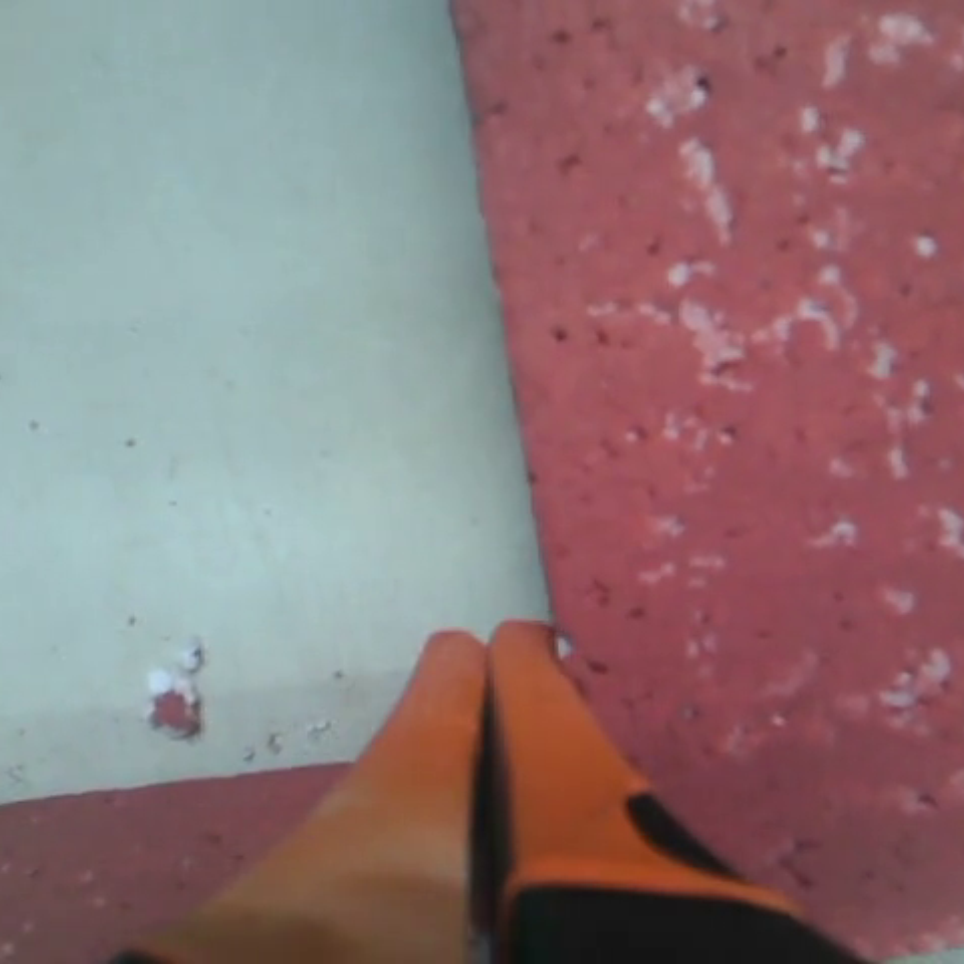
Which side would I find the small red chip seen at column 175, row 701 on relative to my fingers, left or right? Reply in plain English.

Easy: left.

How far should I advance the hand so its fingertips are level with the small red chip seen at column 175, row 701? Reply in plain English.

Estimated 3.3 centimeters.

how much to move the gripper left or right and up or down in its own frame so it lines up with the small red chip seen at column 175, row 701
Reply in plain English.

The gripper should go 5.0 centimeters to the left and 2.3 centimeters down.

